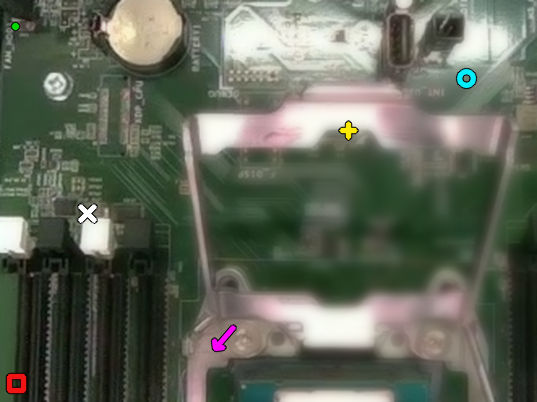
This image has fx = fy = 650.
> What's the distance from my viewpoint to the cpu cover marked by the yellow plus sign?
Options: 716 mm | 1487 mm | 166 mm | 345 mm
166 mm
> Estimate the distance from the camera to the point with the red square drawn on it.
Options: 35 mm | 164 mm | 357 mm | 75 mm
164 mm
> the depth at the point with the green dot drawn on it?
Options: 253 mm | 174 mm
174 mm
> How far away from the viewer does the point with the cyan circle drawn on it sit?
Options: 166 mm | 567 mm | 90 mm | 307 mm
166 mm
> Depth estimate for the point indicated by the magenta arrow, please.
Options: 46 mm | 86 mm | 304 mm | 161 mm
161 mm
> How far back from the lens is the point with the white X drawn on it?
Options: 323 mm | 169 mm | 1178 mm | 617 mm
169 mm
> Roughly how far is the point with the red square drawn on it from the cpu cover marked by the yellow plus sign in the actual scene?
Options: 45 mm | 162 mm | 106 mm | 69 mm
106 mm
